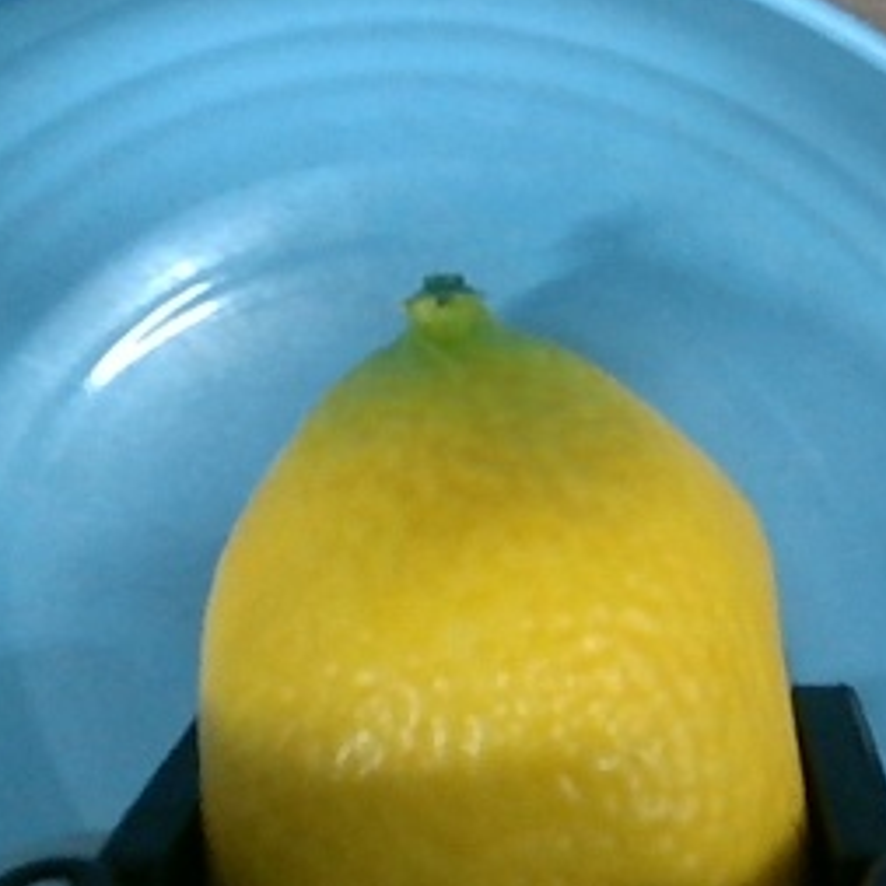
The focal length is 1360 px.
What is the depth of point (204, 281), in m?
0.162
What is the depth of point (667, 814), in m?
0.112
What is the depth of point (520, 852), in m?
0.109
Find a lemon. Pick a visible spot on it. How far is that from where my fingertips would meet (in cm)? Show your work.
Where the fingertips would meet: at (535, 737), depth: about 16.4 cm
Lemon: at (502, 782), depth: about 11.0 cm
Forward = object depth - fingertip depth = 11.0 - 16.4 = -5.4 cm
Right of the fingertips: about 0.1 cm
Down from the fingertips: about -1.6 cm
Straight-line distance = sqrt(forward^2 + right^2 + down^2) = sqrt((-5.4)^2 + 0.1^2 + (-1.6)^2) = 5.6 cm
